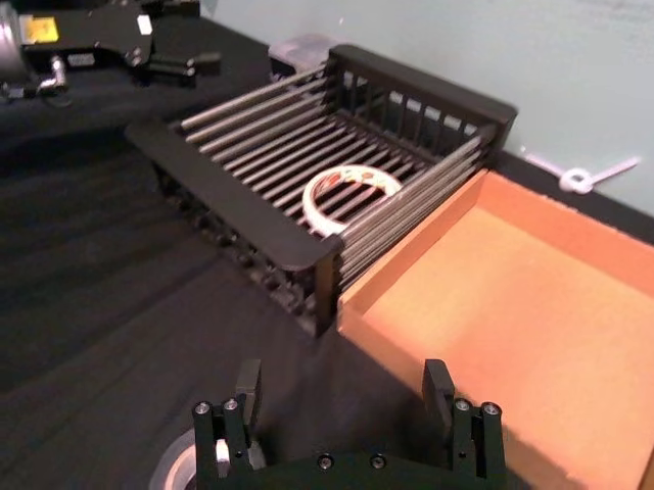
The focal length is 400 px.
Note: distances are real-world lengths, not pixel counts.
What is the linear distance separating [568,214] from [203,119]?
0.327 meters

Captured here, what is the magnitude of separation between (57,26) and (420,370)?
0.387 meters

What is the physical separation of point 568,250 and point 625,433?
154mm

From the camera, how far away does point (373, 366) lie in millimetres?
275

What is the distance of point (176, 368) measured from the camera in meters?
0.274

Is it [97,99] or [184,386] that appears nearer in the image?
[184,386]

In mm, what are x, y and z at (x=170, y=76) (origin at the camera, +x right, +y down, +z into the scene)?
(-138, -151, 345)

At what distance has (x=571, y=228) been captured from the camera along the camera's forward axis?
0.335m

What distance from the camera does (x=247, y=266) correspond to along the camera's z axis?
0.329 metres

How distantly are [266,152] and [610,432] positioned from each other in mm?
378

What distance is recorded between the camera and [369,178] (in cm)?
39.1

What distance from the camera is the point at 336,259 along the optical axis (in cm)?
25.5

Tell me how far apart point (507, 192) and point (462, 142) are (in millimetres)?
65

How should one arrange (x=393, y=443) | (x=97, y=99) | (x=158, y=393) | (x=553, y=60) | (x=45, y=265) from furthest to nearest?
1. (x=97, y=99)
2. (x=553, y=60)
3. (x=45, y=265)
4. (x=158, y=393)
5. (x=393, y=443)

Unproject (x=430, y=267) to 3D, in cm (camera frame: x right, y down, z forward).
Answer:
(8.4, 1.4, 33.4)

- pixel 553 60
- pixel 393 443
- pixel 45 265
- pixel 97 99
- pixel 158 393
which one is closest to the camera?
pixel 393 443

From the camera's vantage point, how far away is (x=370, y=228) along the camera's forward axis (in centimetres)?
27.7

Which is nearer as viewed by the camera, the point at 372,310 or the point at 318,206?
the point at 372,310

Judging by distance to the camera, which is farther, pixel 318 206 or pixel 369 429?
pixel 318 206

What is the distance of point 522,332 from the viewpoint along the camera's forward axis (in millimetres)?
293

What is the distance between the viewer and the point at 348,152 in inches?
17.11

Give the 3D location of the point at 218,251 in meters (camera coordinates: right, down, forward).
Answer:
(-0.097, 0.001, 0.350)

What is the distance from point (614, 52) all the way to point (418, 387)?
32.7cm
